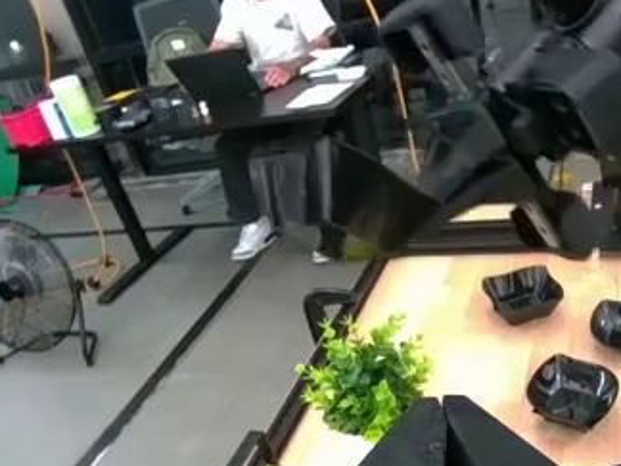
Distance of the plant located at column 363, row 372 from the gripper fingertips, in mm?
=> 442 millimeters, roughly.
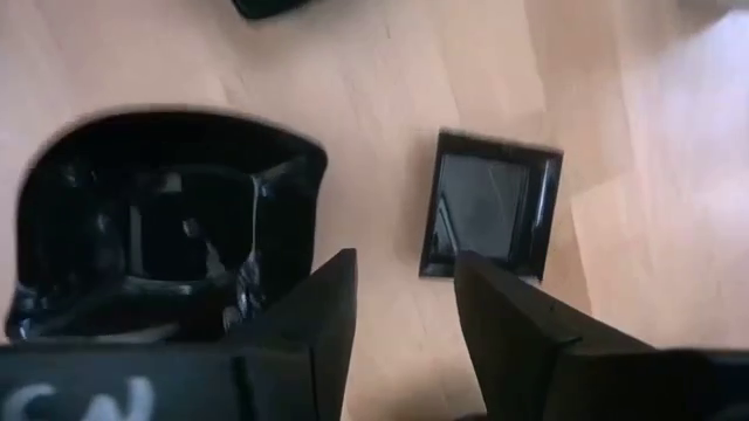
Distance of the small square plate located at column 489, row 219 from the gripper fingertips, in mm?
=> 86 millimeters, roughly.
